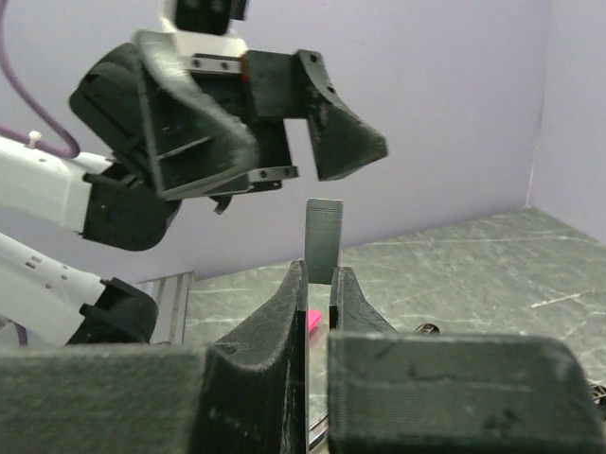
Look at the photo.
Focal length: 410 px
From the camera's viewpoint, is point (421,230) closer in than point (274,112)? Answer yes or no.
Answer:
no
What distance is point (495,226) from the camera at?
Answer:
roughly 76.9 cm
Does point (265,93) lie farther from the camera than point (169,64)? Answer yes or no.
Answer:
yes
Please verify whether the lens is less than 180 cm from point (505,222). Answer yes or no.
Answer:
yes
